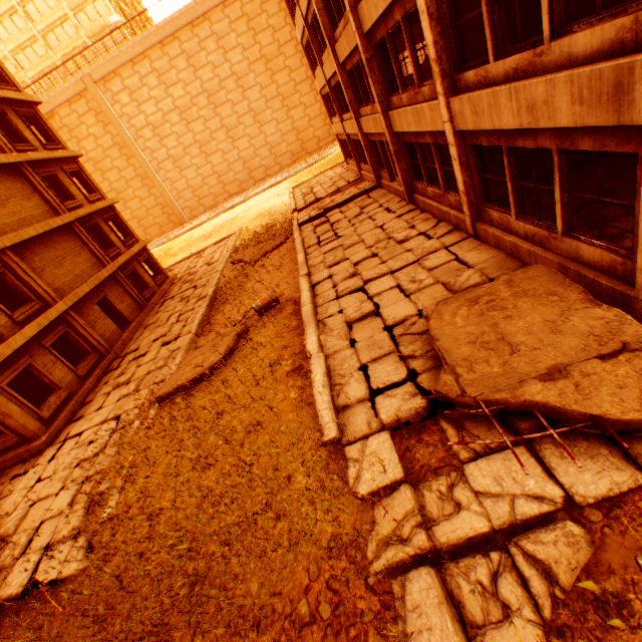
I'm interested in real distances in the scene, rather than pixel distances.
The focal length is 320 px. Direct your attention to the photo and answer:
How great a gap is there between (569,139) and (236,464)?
7639mm

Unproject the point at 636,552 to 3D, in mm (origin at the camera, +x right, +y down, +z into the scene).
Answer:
(3077, 2255, 3131)

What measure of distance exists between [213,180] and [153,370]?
126ft

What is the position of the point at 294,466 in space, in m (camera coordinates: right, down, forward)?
(-0.44, 2.44, 5.36)

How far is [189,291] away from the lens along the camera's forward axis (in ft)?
65.7

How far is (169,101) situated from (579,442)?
49672 mm

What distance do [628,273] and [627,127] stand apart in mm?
2091

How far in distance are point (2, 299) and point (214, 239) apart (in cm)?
1861

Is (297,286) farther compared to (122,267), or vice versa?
(122,267)

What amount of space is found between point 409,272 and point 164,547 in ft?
26.8

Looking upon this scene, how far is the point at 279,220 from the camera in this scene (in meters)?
24.7

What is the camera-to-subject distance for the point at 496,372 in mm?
4617

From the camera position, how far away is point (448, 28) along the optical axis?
6.47 m

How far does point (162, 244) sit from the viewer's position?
37.5 metres

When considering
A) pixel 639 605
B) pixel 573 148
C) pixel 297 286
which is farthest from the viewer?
pixel 297 286

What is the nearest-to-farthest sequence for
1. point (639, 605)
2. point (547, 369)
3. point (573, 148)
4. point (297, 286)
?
point (639, 605) < point (547, 369) < point (573, 148) < point (297, 286)

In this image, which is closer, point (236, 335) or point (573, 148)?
point (573, 148)

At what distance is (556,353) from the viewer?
445cm

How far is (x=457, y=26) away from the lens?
20.4ft

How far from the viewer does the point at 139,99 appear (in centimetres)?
3844

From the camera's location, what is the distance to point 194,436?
6.70 metres

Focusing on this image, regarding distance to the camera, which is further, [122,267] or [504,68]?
[122,267]

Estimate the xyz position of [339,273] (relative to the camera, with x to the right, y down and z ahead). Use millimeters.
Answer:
(622, -1597, 10758)
